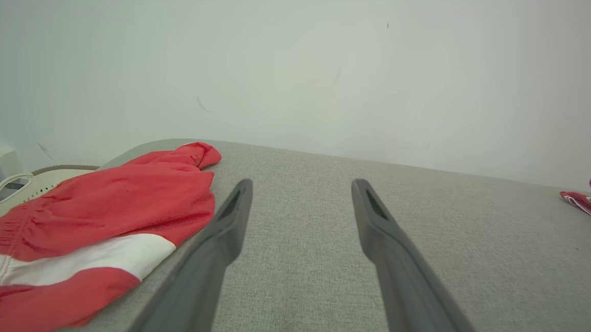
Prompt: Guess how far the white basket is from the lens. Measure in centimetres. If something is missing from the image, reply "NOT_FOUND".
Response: 58.3

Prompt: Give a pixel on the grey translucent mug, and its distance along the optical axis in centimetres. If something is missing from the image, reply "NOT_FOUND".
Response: NOT_FOUND

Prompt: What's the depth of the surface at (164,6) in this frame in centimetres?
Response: 51.7

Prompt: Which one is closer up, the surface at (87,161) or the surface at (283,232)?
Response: surface at (283,232)

